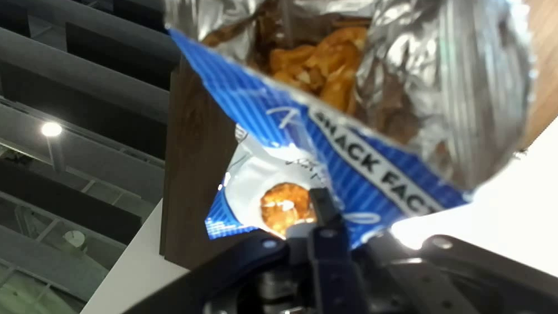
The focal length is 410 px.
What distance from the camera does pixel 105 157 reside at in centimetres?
235.9

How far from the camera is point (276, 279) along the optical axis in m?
0.120

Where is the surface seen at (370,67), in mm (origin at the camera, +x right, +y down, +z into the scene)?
(28, -27, 129)

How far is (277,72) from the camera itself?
5.30 inches

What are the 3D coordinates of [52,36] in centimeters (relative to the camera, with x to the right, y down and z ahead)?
(-185.6, -98.7, 326.2)

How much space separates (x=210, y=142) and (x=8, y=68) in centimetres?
233.4

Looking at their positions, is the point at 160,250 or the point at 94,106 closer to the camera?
the point at 160,250

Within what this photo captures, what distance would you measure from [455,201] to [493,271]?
20 mm

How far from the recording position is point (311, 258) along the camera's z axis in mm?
108

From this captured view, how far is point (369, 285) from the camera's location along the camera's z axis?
0.360ft

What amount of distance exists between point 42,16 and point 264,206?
3821 millimetres

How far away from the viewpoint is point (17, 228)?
8.163ft

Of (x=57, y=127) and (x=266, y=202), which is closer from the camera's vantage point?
(x=266, y=202)

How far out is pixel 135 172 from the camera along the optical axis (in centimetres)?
235.0

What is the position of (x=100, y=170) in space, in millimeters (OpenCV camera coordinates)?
(-1061, 83, 2361)

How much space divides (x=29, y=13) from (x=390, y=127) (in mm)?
3947

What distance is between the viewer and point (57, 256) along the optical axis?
196.3 cm

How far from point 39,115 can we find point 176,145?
2.194 metres

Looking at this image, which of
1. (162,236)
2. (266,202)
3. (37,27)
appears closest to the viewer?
(266,202)

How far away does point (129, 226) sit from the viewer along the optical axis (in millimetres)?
2121

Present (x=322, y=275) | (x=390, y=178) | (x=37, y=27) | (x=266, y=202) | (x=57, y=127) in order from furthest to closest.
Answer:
(x=37, y=27)
(x=57, y=127)
(x=266, y=202)
(x=390, y=178)
(x=322, y=275)

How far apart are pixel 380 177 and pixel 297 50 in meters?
0.048

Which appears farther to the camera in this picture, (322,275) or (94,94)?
(94,94)
